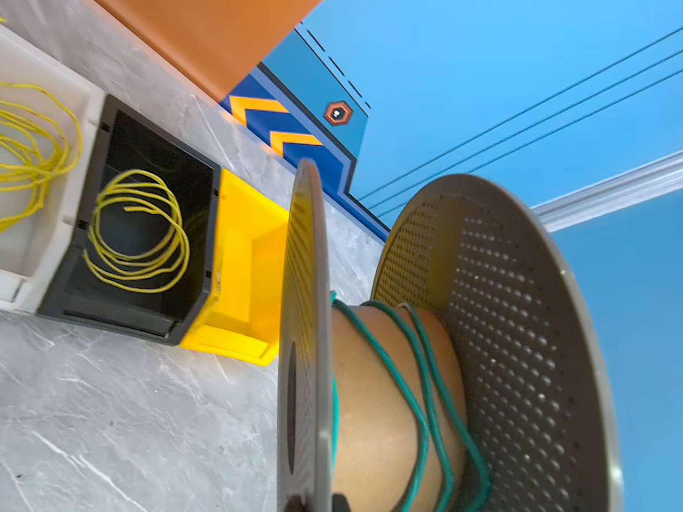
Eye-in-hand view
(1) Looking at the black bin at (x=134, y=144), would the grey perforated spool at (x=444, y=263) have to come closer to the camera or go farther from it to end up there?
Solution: farther
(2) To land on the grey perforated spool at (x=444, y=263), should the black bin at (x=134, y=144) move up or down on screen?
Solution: down
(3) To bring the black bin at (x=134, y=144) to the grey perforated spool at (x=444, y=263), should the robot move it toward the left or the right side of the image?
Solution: right
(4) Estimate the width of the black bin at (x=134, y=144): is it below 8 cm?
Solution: no
